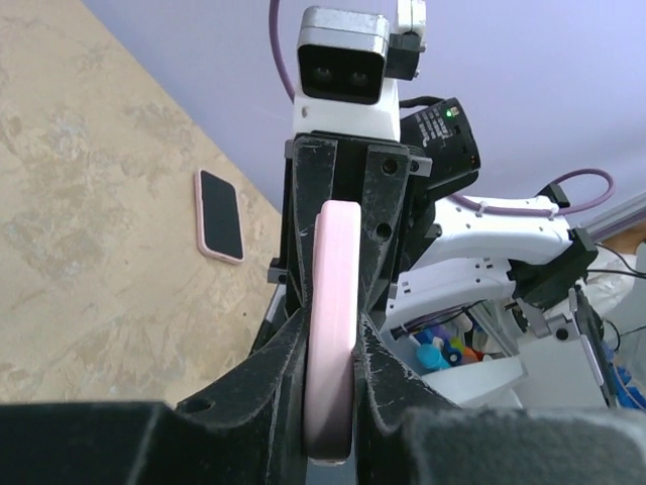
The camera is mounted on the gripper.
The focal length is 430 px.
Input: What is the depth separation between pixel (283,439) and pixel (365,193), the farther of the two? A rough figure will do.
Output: The depth gap between pixel (283,439) and the farther pixel (365,193) is 14 cm.
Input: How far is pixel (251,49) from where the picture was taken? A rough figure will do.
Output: Pixel (251,49) lies at roughly 69 cm from the camera.
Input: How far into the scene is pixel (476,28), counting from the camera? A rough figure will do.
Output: In this image, the depth of pixel (476,28) is roughly 62 cm.
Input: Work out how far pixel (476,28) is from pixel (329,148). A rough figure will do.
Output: A string stretched from pixel (476,28) to pixel (329,148) would measure 53 cm.
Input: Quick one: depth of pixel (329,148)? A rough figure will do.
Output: The camera is separated from pixel (329,148) by 22 cm.
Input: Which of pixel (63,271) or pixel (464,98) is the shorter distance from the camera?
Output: Weighing pixel (63,271) against pixel (464,98) for camera distance, the nearer is pixel (63,271).
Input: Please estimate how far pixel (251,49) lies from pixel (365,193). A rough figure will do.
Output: Measured point to point, pixel (251,49) and pixel (365,193) are 57 cm apart.
